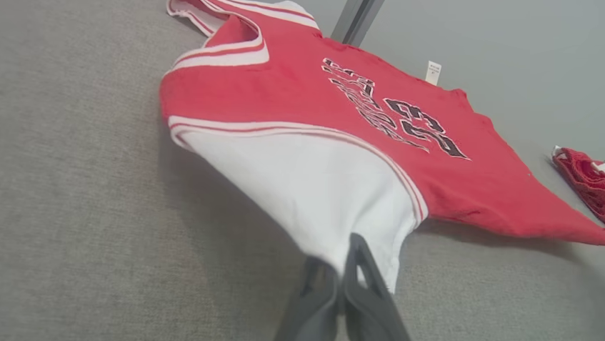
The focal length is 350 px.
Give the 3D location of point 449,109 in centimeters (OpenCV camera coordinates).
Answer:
(17.8, -7.5, 41.6)

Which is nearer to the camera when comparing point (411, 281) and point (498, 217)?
point (411, 281)

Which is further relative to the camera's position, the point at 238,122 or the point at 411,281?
the point at 411,281

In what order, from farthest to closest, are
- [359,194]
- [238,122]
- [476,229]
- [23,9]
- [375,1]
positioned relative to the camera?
[375,1], [476,229], [23,9], [238,122], [359,194]

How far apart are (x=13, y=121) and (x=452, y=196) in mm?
259

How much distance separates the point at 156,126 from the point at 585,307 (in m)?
0.38

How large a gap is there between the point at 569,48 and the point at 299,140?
93.8 centimetres

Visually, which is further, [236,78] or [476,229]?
[476,229]

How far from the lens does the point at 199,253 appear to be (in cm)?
17.4

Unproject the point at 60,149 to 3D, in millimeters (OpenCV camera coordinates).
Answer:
(-115, -10, 182)

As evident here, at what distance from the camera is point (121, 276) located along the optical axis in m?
0.15

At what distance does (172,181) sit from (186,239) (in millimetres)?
35

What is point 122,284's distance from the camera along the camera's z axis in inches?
6.01

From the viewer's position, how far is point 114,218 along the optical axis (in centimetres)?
16.9

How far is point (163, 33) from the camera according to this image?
0.954 feet

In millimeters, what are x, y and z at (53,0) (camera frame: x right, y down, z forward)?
(-167, -114, 267)

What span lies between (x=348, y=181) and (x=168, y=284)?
0.305 feet

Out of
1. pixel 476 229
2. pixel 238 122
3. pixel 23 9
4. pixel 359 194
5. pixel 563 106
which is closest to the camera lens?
pixel 359 194

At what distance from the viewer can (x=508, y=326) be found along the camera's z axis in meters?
0.23

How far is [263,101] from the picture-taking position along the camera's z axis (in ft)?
0.68

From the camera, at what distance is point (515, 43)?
788 mm

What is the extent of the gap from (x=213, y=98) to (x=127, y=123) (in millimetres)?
55

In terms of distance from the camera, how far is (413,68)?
82.4 cm
